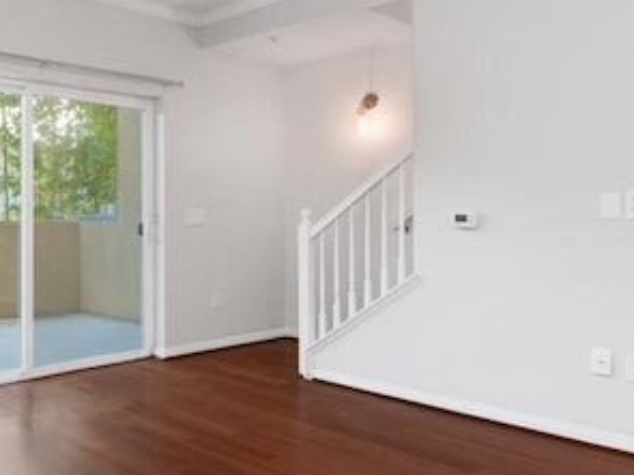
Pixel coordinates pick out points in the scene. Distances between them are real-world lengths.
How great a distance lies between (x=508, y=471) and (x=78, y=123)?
3.44 m

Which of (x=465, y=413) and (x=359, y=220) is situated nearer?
(x=465, y=413)

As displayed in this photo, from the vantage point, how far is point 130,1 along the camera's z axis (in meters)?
4.60

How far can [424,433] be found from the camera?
3518 millimetres

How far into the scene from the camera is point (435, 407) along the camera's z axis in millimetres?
3959

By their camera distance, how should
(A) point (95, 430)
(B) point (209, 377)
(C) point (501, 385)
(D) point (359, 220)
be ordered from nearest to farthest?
1. (A) point (95, 430)
2. (C) point (501, 385)
3. (B) point (209, 377)
4. (D) point (359, 220)

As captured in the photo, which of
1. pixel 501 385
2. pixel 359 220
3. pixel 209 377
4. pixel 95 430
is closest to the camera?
pixel 95 430

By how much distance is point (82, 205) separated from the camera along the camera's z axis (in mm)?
4476

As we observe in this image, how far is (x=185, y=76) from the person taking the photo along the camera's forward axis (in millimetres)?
5074

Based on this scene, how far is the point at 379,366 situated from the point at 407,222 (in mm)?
1288

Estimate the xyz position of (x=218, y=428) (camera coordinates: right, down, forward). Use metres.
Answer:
(-0.53, 1.01, 3.35)

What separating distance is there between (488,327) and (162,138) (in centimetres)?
270

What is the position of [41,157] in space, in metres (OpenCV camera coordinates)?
(-1.91, -0.56, 4.18)

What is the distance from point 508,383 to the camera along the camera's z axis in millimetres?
3736

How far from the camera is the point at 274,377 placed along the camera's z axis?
14.9 feet

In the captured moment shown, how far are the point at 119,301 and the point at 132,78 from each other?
171 centimetres

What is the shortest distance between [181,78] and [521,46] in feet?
8.26

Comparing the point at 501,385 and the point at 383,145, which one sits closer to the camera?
the point at 501,385

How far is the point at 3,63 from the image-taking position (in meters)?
3.85

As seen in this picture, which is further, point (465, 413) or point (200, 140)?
point (200, 140)

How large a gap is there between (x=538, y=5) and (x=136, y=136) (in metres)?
2.81

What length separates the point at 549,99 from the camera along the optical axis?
142 inches

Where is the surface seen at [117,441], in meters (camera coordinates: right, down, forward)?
(-1.00, 1.02, 3.05)
